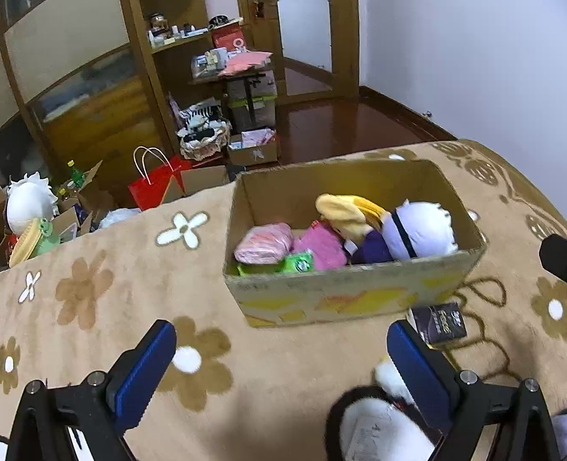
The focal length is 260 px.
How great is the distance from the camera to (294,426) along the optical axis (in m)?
0.201

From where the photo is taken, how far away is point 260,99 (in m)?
1.398

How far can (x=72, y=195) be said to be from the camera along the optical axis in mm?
850

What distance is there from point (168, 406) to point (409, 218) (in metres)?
0.317

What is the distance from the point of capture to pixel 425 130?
1.483 meters

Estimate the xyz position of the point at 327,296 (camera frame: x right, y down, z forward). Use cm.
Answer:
(3.9, 5.9, 22.7)

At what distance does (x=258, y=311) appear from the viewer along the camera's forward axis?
0.815ft

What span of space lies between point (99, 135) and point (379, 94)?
1968 millimetres

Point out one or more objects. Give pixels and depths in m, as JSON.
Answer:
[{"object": "pink plush", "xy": [323, 246], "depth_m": 0.291}, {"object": "yellow-haired doll", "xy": [342, 215], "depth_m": 0.268}, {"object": "green packet", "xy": [298, 263], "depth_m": 0.240}, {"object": "white-haired doll", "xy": [421, 227], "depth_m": 0.214}, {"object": "flowered blanket", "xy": [86, 293], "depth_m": 0.325}, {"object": "cardboard box", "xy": [353, 298], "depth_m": 0.234}]

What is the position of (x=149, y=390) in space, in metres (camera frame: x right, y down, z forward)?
(-0.049, 0.058, 0.073)

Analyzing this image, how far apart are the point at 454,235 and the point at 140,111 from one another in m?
1.374

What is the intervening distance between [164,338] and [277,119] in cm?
185.1

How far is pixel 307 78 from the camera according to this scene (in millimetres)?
1833

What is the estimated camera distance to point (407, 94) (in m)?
1.519

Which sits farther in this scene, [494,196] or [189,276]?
[494,196]

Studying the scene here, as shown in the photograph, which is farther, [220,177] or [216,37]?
[216,37]

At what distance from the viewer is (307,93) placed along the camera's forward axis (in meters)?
1.896

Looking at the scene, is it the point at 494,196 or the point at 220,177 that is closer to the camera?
the point at 494,196
